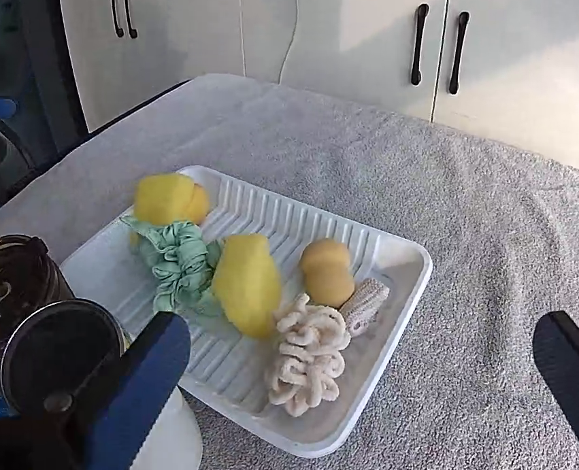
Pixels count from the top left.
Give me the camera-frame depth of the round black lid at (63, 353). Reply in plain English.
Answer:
The round black lid at (63, 353) lies at roughly 0.184 meters from the camera.
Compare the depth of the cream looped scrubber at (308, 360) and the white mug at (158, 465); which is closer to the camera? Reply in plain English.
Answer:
Between the cream looped scrubber at (308, 360) and the white mug at (158, 465), the lens is nearest to the white mug.
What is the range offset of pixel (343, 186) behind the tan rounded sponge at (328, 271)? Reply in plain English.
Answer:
Behind the tan rounded sponge at (328, 271), at a greater camera distance, sits pixel (343, 186), by 0.132 meters.
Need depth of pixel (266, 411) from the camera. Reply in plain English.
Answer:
Pixel (266, 411) is at a depth of 0.267 meters.
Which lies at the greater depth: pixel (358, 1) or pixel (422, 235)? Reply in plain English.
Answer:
Comparing pixel (358, 1) with pixel (422, 235), the object at greater depth is pixel (358, 1).
